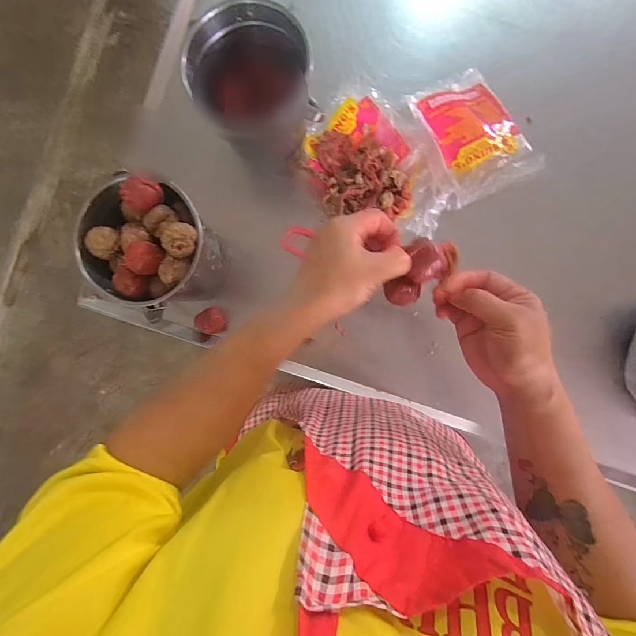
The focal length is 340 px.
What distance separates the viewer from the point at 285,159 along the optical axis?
442 mm

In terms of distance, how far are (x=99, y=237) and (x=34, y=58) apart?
5.079ft

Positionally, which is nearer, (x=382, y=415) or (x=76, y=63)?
(x=382, y=415)

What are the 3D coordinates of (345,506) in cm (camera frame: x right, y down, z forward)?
(1.7, 11.7, 21.0)

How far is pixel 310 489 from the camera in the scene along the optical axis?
22.1 cm

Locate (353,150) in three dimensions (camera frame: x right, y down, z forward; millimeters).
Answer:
(47, -220, 448)

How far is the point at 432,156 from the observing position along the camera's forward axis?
438 mm

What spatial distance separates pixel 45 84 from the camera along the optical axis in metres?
1.299

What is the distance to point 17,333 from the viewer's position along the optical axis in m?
1.297

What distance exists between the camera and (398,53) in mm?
470

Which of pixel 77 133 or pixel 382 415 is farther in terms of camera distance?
pixel 77 133

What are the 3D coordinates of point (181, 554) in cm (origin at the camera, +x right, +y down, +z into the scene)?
(-7.5, 13.1, 18.7)

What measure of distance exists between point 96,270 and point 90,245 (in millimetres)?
27

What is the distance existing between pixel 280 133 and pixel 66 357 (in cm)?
132.8

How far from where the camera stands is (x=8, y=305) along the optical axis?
1312 mm

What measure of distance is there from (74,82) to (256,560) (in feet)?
5.919

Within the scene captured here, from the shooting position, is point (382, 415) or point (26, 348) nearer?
point (382, 415)

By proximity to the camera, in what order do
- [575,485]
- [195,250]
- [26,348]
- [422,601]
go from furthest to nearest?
1. [26,348]
2. [195,250]
3. [575,485]
4. [422,601]

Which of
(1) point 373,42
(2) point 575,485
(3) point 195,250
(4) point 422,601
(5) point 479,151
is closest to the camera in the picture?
(4) point 422,601

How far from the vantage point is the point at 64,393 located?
1.352m

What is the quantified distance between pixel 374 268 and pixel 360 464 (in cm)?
14.8

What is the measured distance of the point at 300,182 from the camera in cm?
45.3

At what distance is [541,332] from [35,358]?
1628 millimetres
